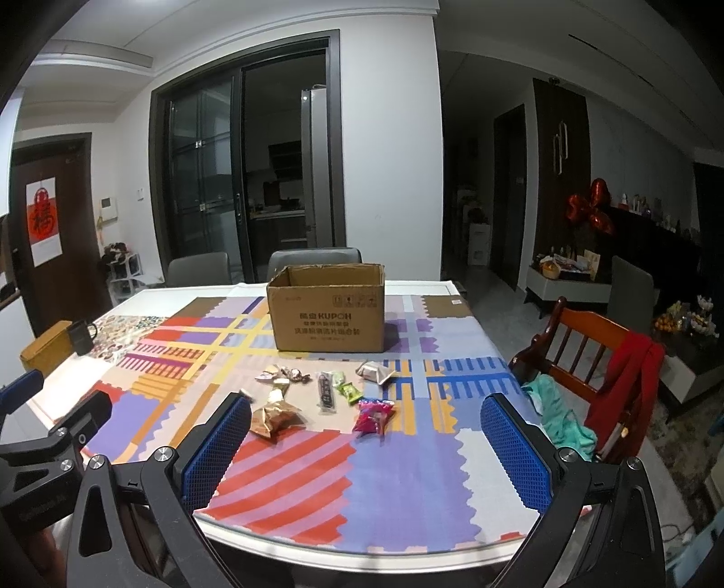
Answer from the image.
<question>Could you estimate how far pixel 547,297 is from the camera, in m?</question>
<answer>The distance from the camera to pixel 547,297 is 2.077 metres.</answer>
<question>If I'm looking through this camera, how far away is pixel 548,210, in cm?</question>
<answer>The depth of pixel 548,210 is 209.9 centimetres.</answer>
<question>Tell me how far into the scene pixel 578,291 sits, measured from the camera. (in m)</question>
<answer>Pixel 578,291 has a depth from the camera of 2.014 metres.</answer>
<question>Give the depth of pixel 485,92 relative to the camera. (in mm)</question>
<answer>Looking through the camera, pixel 485,92 is about 2361 millimetres away.</answer>
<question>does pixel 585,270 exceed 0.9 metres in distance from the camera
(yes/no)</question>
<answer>yes</answer>
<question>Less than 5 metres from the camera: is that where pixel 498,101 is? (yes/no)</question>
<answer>yes</answer>
